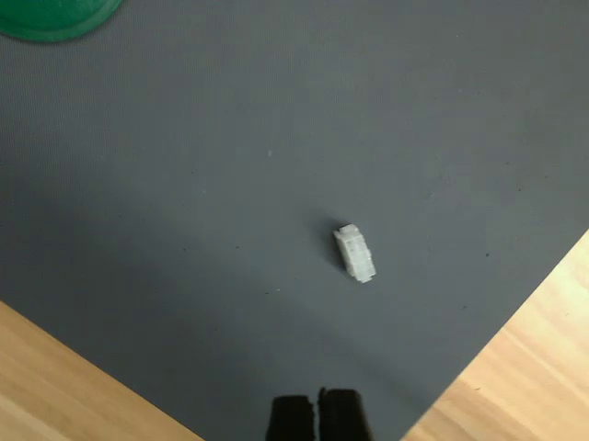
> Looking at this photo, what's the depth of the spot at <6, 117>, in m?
0.276
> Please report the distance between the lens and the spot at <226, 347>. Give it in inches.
12.2
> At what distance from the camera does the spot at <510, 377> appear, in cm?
33.8
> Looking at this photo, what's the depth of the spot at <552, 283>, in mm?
332
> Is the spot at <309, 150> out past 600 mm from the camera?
nope
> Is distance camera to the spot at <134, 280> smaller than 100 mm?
nope
